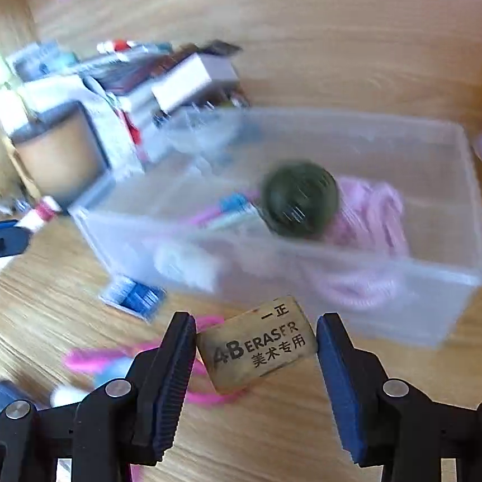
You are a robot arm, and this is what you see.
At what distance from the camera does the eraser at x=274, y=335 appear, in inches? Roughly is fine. 5
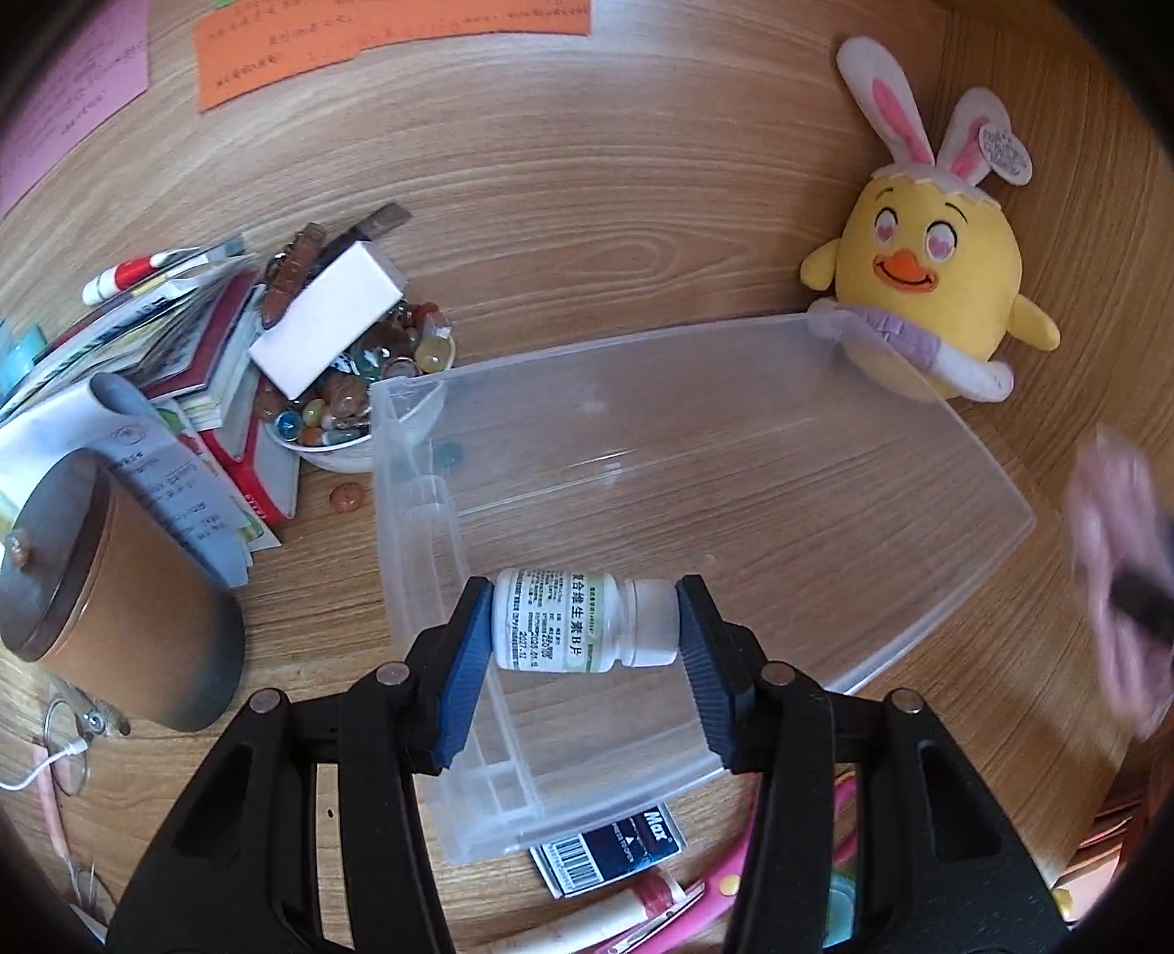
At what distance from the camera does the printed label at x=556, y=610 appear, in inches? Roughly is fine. 4
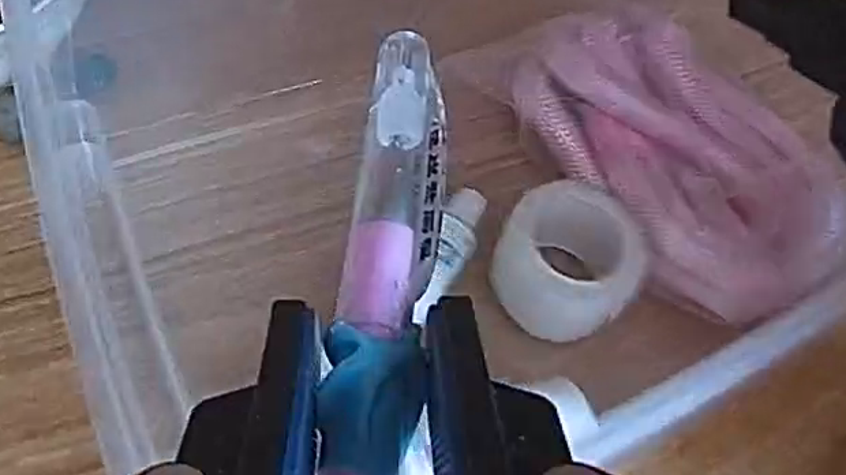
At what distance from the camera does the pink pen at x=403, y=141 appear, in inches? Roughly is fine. 5
